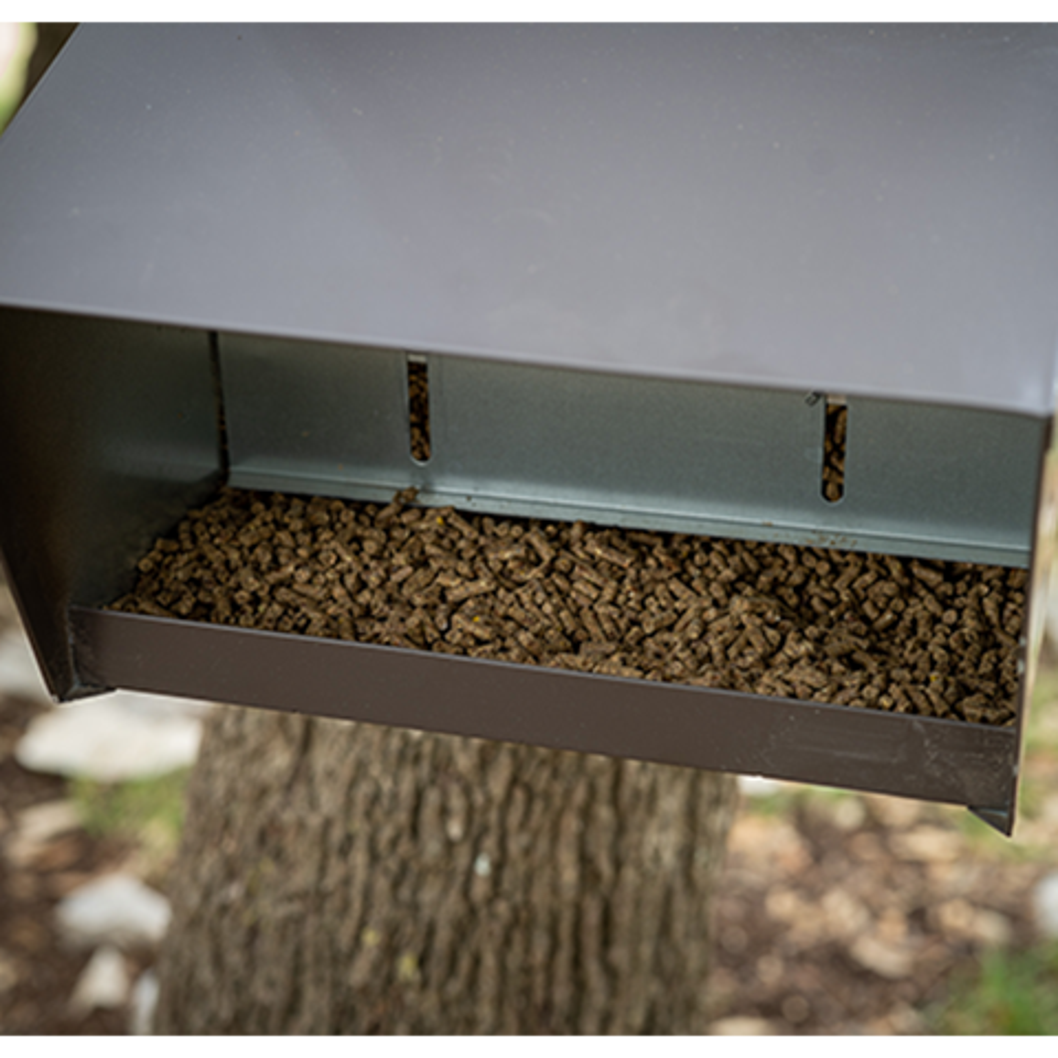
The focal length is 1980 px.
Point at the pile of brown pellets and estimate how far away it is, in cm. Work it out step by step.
Location: (605, 602)
Edges: (148, 556), (1015, 649)
Size in the image = sqrt((1015 - 148)^2 + (649 - 556)^2) = 872 px
True size: about 35.3 cm
Depth = focal length * true size / size in the image = 1980 * 35.3 / 872 = 80.2 cm
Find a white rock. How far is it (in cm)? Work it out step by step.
Location: (111, 739)
Edges: (18, 743), (199, 735)
Size in the image = sqrt((199 - 18)^2 + (743 - 735)^2) = 181 px
True size: about 12.8 cm
Depth = focal length * true size / size in the image = 1980 * 12.8 / 181 = 140.0 cm
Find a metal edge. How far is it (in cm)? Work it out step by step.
Location: (554, 708)
Edges: (78, 642), (1010, 768)
Size in the image = sqrt((1010 - 78)^2 + (768 - 642)^2) = 940 px
True size: about 35.7 cm
Depth = focal length * true size / size in the image = 1980 * 35.7 / 940 = 75.2 cm
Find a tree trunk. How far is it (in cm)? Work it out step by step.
Location: (437, 884)
Edges: (173, 880), (710, 889)
Size in the image = sqrt((710 - 173)^2 + (889 - 880)^2) = 537 px
True size: about 27.4 cm
Depth = focal length * true size / size in the image = 1980 * 27.4 / 537 = 101.0 cm
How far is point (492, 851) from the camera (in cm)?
98.6
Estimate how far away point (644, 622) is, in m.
0.79
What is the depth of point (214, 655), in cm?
77.6
